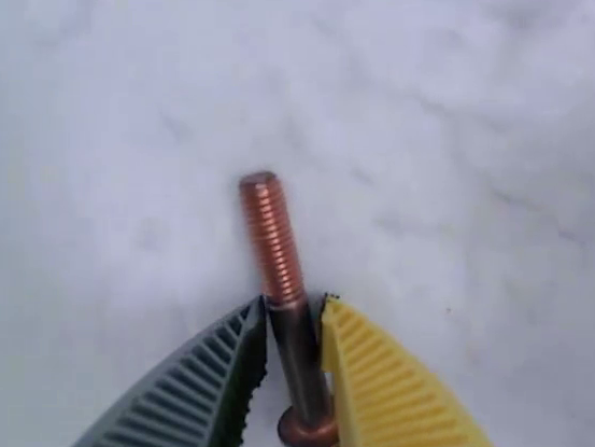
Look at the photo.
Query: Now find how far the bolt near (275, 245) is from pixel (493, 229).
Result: 5.3 centimeters
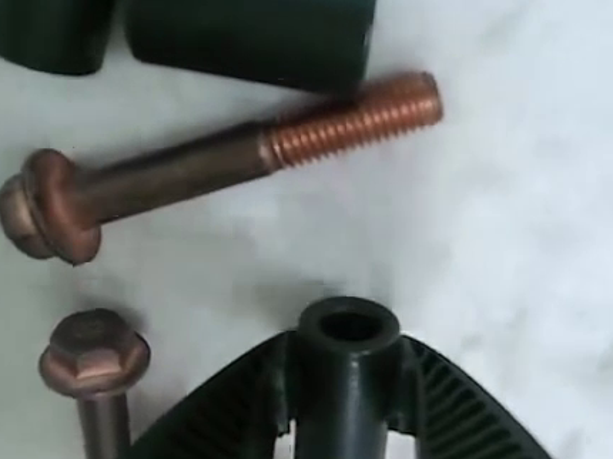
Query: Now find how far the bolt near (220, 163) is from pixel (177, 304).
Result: 3.4 centimeters
